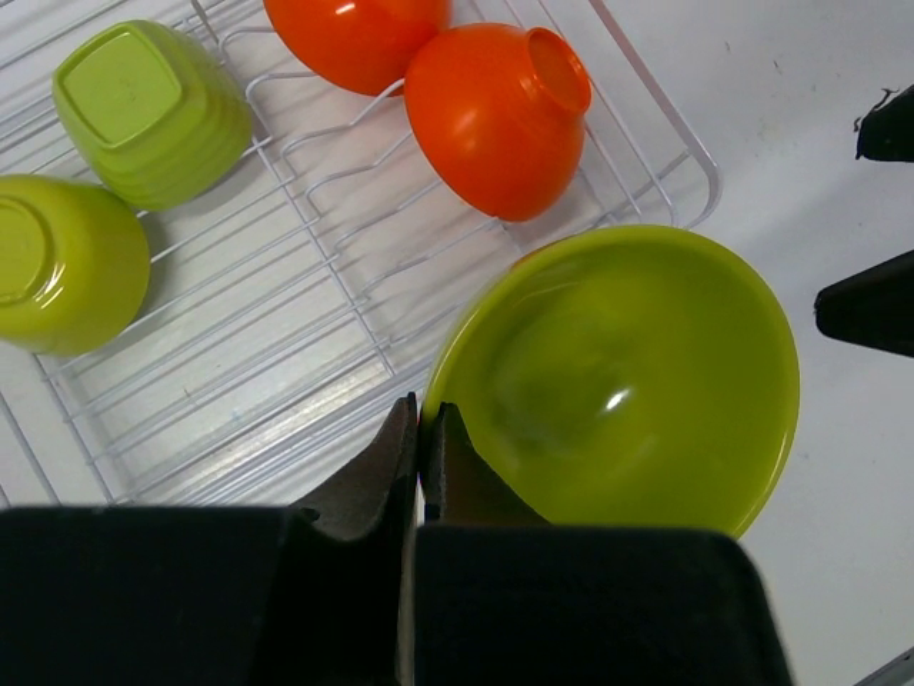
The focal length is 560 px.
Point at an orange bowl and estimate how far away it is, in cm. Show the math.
Pixel: (496, 93)
Opposite edges: (477, 208), (509, 26)
Apparent size = sqrt((509 - 477)^2 + (208 - 26)^2) = 185 px
Real size ≈ 9.0 cm
Depth = focal length * real size / apparent size = 560 * 9.0 / 185 = 27.2 cm
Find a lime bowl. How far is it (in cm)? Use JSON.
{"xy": [620, 378], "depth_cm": 19.7}
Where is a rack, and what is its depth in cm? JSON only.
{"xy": [309, 286], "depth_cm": 37.3}
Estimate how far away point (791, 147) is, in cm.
38.1
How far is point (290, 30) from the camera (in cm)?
29.7
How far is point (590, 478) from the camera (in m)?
0.197
